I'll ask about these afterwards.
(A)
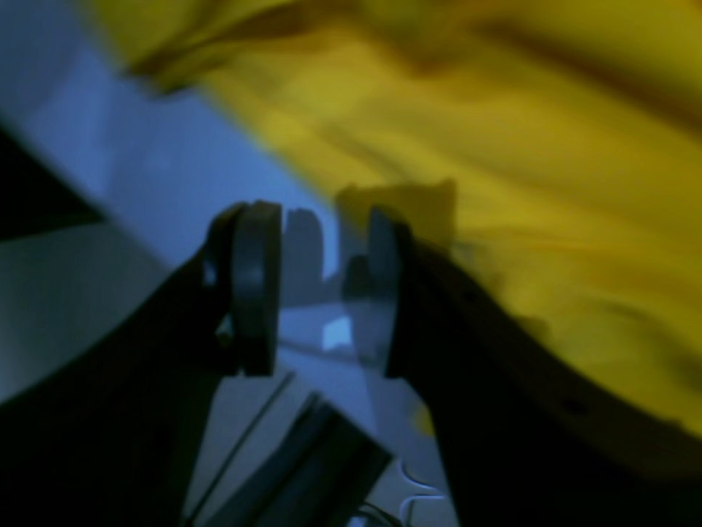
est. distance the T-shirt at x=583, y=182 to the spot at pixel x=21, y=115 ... 28.6 cm
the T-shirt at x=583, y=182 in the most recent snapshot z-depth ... 11.8 cm
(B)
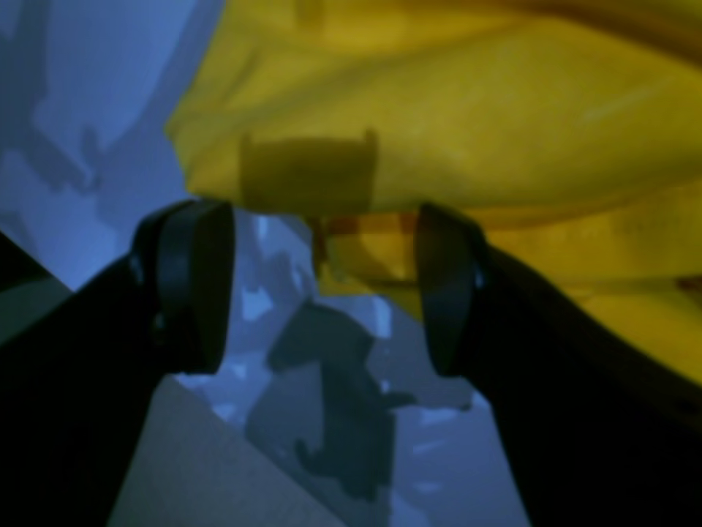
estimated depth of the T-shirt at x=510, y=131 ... 10.6 cm
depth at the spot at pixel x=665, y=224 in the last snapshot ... 12.1 cm
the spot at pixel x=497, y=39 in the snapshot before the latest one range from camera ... 11.8 cm
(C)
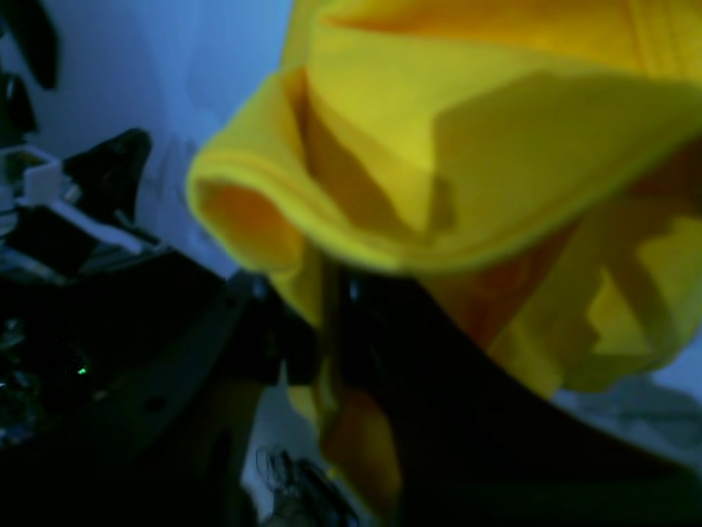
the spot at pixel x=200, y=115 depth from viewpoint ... 40.1 cm
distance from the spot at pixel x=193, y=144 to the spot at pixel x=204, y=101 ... 5.8 cm
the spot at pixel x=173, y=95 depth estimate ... 41.6 cm
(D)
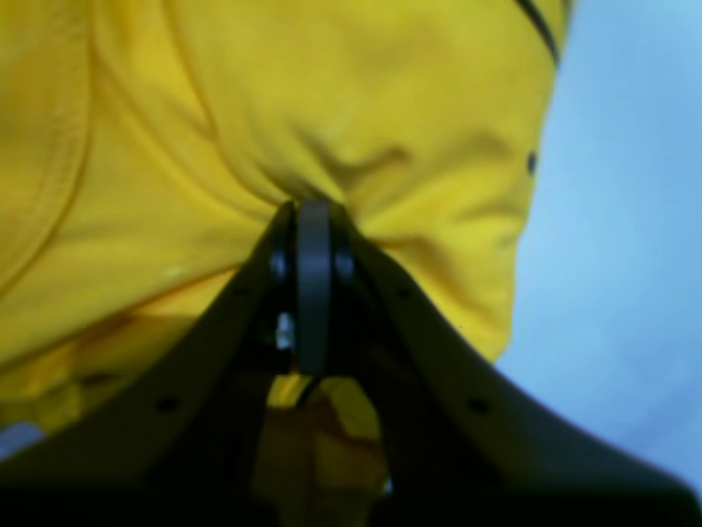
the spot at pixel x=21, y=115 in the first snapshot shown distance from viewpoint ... 22.0 cm
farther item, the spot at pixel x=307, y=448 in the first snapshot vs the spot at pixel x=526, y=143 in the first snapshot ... The spot at pixel x=307, y=448 in the first snapshot
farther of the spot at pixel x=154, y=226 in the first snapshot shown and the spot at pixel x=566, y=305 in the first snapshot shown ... The spot at pixel x=154, y=226 in the first snapshot shown
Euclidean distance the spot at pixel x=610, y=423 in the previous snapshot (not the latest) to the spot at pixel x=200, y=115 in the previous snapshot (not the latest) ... 41.8 cm
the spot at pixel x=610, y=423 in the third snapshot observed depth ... 22.9 cm
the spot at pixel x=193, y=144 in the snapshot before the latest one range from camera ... 42.8 cm
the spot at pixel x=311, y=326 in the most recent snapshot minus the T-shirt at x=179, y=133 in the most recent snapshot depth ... -2.1 cm
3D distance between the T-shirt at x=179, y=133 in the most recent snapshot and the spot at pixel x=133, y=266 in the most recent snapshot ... 4.2 cm
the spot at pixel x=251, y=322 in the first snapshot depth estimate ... 8.8 cm
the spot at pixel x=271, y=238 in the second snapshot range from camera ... 19.4 cm
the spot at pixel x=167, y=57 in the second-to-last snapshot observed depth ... 39.7 cm
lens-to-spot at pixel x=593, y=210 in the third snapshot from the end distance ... 12.9 cm
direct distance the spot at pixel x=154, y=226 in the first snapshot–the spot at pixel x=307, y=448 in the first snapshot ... 16.4 cm
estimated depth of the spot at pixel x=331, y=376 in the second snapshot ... 19.6 cm
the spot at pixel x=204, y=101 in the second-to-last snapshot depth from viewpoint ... 38.6 cm
